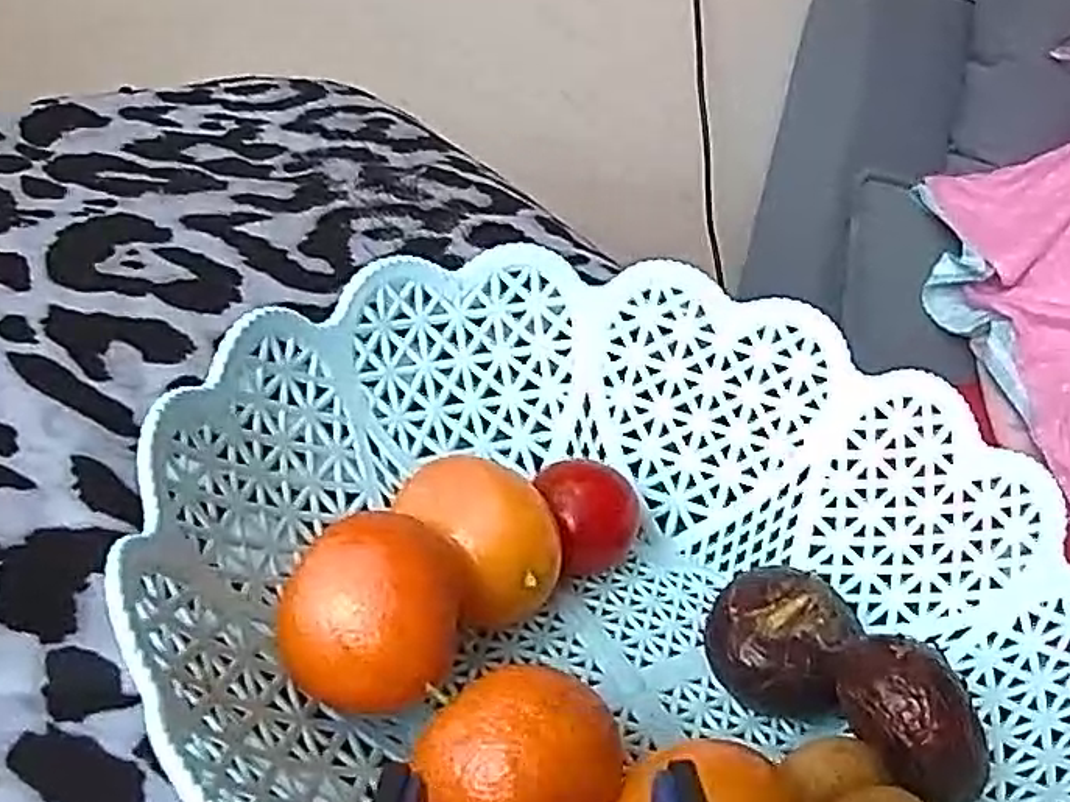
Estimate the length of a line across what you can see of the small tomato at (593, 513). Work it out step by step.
Physical size ≈ 2.8 cm
Edges: (574, 459), (612, 566)
Size in the image = √((612 − 574)² + (566 − 459)²) = 114 px
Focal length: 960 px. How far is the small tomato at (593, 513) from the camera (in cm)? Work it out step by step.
Depth = focal length × physical size / size in the image = 960 × 2.8 / 114 = 23.6 cm
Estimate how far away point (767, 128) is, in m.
1.193
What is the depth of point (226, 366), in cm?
19.7
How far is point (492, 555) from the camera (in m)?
0.201
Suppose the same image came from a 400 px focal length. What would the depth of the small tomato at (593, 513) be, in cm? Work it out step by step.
Depth = focal length × physical size / size in the image = 400 × 2.8 / 114 = 9.8 cm
